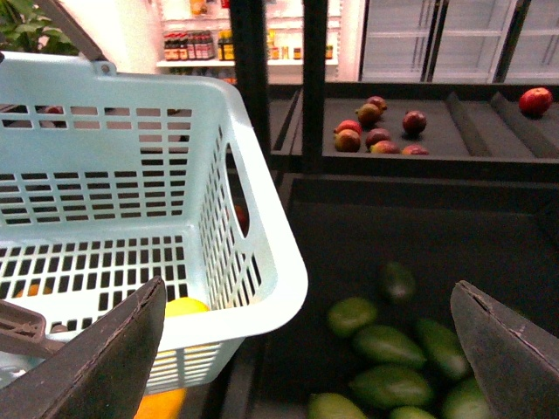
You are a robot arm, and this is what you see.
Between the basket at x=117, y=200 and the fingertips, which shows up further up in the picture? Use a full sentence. The basket at x=117, y=200 is further up in the picture.
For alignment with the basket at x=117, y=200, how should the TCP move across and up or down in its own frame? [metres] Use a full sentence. In the gripper frame, pointing the fingers straight at the basket at x=117, y=200 calls for a shift of 0.206 m left and 0.127 m down.
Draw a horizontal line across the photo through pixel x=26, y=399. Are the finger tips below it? No.
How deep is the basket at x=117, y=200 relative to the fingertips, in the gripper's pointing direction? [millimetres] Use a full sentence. Along the tool axis, the basket at x=117, y=200 sits beyond the tool tip by 296 mm.
